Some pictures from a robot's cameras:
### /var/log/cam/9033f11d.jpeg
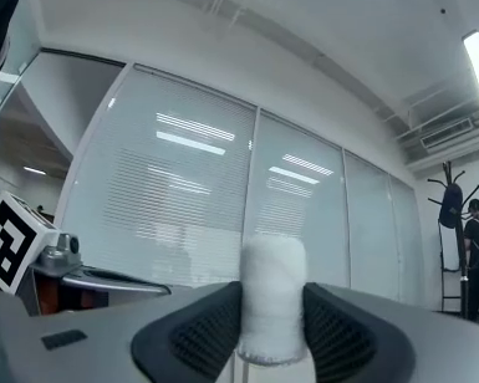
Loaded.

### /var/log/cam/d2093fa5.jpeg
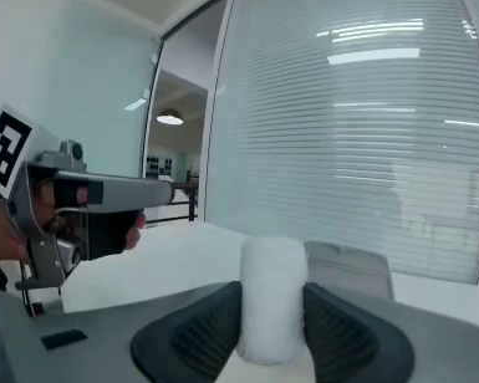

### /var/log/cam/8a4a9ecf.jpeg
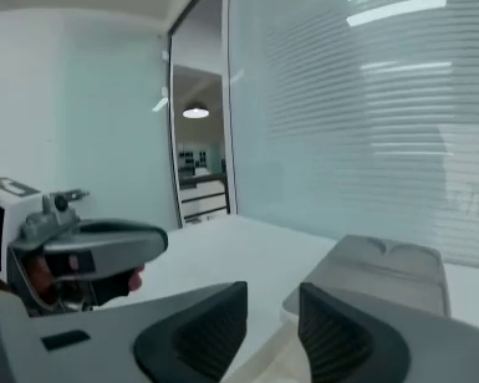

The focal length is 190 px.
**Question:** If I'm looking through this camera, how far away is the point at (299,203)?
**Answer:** 0.63 meters

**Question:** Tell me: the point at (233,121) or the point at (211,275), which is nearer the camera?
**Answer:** the point at (211,275)

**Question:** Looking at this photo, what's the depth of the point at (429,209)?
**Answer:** 0.31 meters

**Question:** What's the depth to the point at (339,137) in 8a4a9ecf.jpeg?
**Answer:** 0.48 meters

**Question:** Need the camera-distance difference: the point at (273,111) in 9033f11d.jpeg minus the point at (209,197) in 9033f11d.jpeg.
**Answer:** 0.35 meters

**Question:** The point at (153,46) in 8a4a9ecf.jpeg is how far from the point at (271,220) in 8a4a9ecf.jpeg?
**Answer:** 1.75 meters

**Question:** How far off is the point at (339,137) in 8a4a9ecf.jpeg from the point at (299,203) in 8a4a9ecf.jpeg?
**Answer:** 0.26 meters

